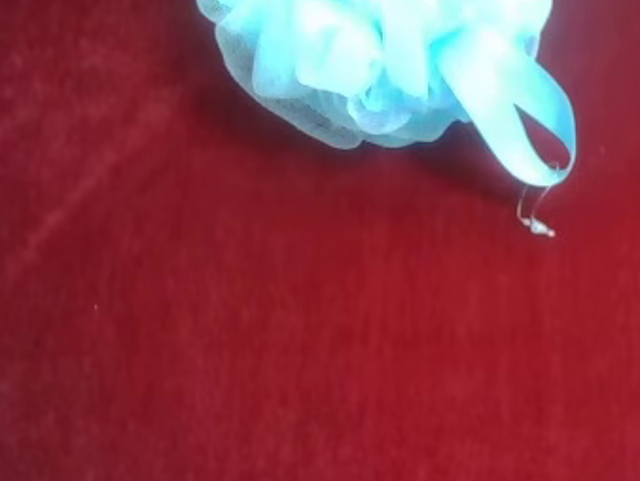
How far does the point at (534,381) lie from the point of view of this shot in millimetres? Around 395 millimeters.
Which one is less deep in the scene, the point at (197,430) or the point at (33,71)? Closer: the point at (197,430)
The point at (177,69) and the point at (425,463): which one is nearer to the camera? Pretty sure it's the point at (425,463).
